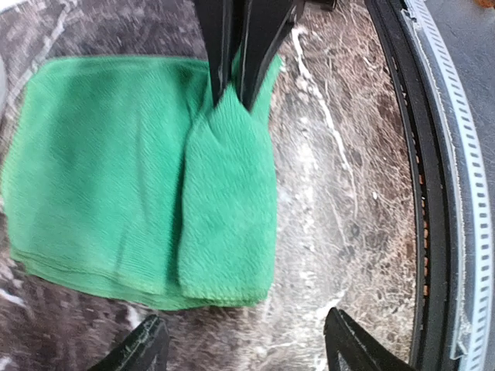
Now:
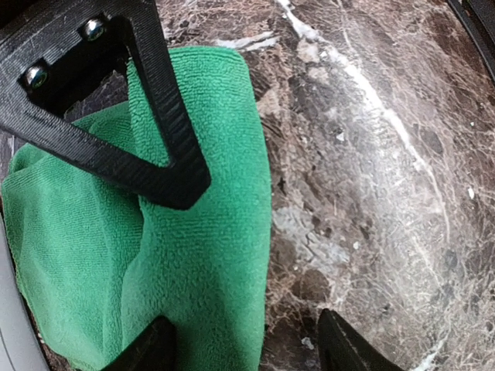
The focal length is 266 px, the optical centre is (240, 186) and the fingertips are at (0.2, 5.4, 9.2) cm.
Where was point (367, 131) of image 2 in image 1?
[320, 137]
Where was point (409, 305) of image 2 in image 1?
[324, 251]
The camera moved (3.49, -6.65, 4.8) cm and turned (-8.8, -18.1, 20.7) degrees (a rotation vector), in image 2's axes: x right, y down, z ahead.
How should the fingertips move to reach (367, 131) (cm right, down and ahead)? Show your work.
In image 1: (320, 137)
Lens distortion: significant, but it mostly cancels in the depth
Corrected for the turn = (320, 137) rotated by (8.8, 18.1, -20.7) degrees = (393, 34)
Shift in y = 34 - 131 = -97 px
Pixels from centre = 34 - 186 = -152 px
Depth = (focal length · move down - pixels from centre · move ahead) / shift = (266 · (-6.65) - (-152) · 4.8) / (-97) = (-1768.9 - (-729.6)) / (-97) = -1039.3 / (-97) = 10.7 cm
Right of the camera ≈ 5.6 cm
Down from the camera ≈ -2.4 cm
Offset = (right, down, depth) - fingertips = (5.6, -2.4, 10.7) - (0.2, 5.4, 9.2) = (5.4, -7.8, 1.5) cm
Is that point where the fingertips would close? no
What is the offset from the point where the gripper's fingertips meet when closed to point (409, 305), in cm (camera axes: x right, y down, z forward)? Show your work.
In image 1: (324, 251)
Lens distortion: too large to triangulate
Depth ≈ 9.6 cm
Right of the camera ≈ 7.7 cm
Down from the camera ≈ 5.5 cm
Offset = (right, down, depth) - fingertips = (7.7, 5.5, 9.6) - (0.2, 5.4, 9.2) = (7.5, 0.1, 0.4) cm
Is that point where the fingertips would close? no
